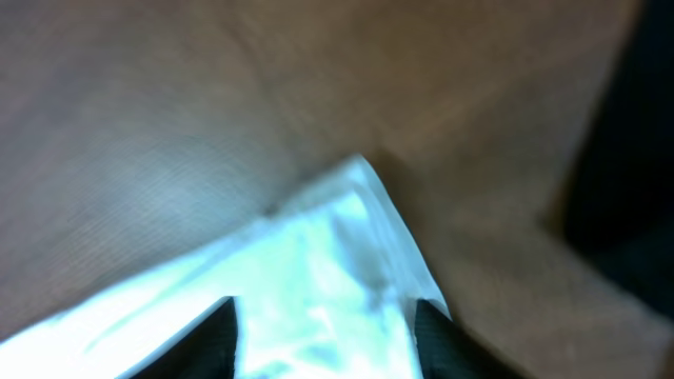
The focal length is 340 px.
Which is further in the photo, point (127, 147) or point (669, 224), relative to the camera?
point (127, 147)

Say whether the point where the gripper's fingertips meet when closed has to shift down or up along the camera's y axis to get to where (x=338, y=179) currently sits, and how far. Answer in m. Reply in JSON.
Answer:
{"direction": "up", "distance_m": 0.038}

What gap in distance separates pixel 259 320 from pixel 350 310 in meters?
0.045

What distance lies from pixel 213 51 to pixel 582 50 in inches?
5.20

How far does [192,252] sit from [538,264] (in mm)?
148

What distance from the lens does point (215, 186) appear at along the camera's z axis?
153 mm

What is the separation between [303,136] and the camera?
0.447 feet

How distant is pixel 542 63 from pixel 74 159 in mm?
212

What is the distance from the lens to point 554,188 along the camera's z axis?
0.115 m

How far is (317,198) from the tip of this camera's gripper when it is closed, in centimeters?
5.4

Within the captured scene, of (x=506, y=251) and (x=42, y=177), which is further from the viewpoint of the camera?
(x=42, y=177)

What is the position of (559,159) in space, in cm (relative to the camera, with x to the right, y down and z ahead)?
(7.5, -1.0, 11.3)

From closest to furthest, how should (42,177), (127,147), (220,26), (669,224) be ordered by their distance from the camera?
(669,224)
(220,26)
(127,147)
(42,177)

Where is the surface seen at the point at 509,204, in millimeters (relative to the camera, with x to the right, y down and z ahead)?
(62, 6, 120)

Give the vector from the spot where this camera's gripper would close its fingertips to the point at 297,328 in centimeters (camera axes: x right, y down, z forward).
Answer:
(-1.6, 2.7, 5.6)

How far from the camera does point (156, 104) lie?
6.01 inches

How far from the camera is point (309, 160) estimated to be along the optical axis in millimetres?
138

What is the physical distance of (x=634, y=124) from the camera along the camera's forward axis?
105mm

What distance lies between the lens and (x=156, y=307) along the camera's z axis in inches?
7.03

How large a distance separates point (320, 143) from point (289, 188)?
0.024 metres

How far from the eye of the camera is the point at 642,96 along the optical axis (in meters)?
0.103

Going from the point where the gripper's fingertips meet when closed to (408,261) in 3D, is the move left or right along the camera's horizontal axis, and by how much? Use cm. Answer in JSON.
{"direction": "right", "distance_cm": 2.9}

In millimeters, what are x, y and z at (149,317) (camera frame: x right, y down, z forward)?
(-99, 69, 182)

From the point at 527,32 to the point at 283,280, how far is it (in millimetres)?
129

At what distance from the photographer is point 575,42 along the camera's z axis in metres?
0.105

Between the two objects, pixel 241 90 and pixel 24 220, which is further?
pixel 24 220

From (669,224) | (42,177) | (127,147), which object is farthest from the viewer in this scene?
(42,177)
